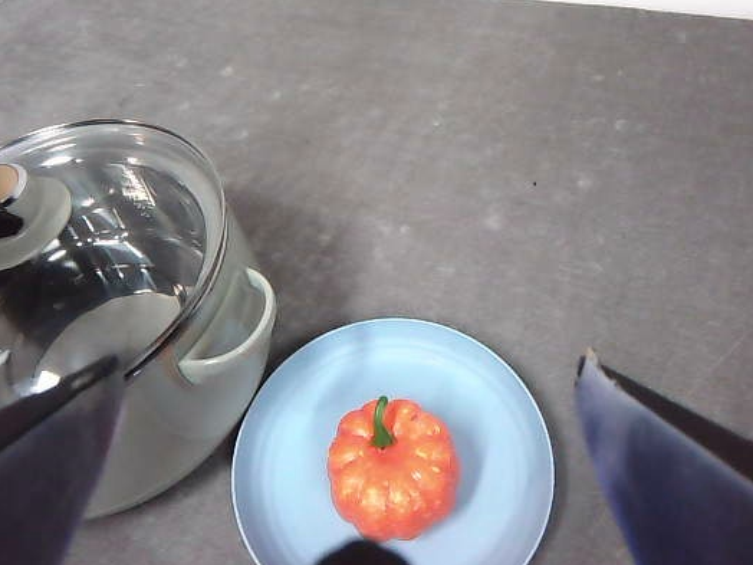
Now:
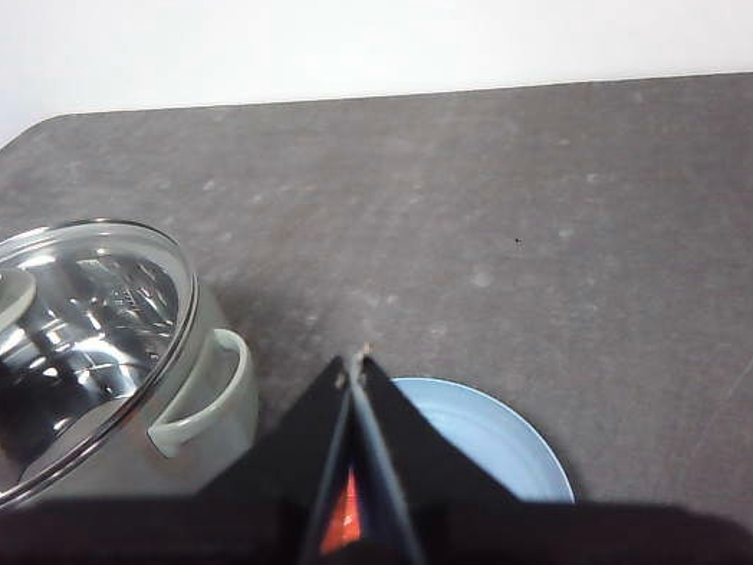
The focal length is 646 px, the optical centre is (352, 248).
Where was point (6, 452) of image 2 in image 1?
[28, 340]
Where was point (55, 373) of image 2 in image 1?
[76, 267]
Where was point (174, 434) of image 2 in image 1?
[202, 369]
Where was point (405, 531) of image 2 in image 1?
on the gripper
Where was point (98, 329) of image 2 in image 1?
[121, 228]
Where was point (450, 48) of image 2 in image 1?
out of view
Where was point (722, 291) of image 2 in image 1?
[723, 268]
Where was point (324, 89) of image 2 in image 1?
out of view
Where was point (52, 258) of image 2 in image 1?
[80, 158]
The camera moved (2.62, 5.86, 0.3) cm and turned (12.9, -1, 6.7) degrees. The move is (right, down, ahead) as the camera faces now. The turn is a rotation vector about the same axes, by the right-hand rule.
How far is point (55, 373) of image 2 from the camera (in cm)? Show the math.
In image 1: (76, 267)
Lens distortion: small
Corrected for the turn = (76, 267) rotated by (-12.9, 1, -6.7) degrees = (92, 448)
Parallax in y = 448 − 373 = 75 px
Pixels from centre = 448 − 248 = 200 px
Depth = (focal length × move down − pixels from centre × move ahead) ÷ parallax = (646 × 5.86 − 200 × 0.3) ÷ 75 = (3785.56 − 60) ÷ 75 = 3725.56 ÷ 75 = 49.7 cm
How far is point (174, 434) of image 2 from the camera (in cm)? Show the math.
In image 1: (202, 369)
Lens distortion: small
Corrected for the turn = (202, 369) rotated by (-12.9, 1, -6.7) degrees = (228, 546)
Parallax in y = 546 − 434 = 112 px
Pixels from centre = 546 − 248 = 298 px
Depth = (focal length × move down − pixels from centre × move ahead) ÷ parallax = (646 × 5.86 − 298 × 0.3) ÷ 112 = (3785.56 − 89.4) ÷ 112 = 3696.16 ÷ 112 = 33.0 cm
